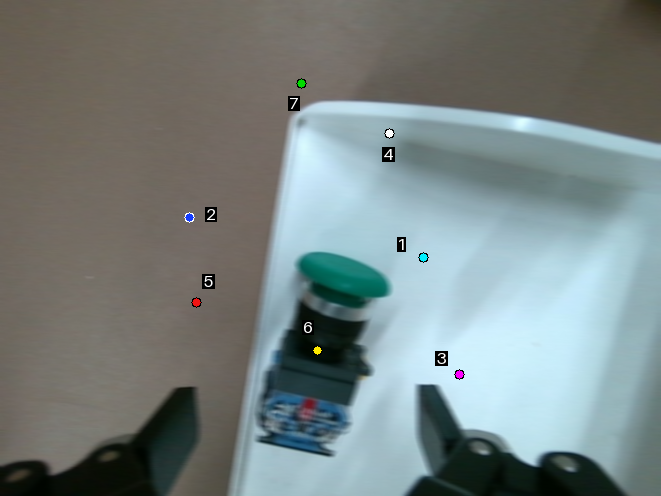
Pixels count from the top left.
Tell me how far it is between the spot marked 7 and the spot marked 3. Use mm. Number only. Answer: 196
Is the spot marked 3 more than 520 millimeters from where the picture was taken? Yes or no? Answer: no
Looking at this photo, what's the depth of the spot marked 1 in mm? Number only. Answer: 212
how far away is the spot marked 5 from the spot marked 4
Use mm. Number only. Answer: 167
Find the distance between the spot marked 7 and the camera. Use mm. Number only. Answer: 242
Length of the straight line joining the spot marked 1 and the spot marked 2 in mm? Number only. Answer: 146
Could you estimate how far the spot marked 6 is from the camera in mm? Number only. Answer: 159
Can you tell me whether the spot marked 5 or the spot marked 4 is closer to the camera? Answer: spot marked 4
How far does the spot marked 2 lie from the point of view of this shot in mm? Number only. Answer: 252
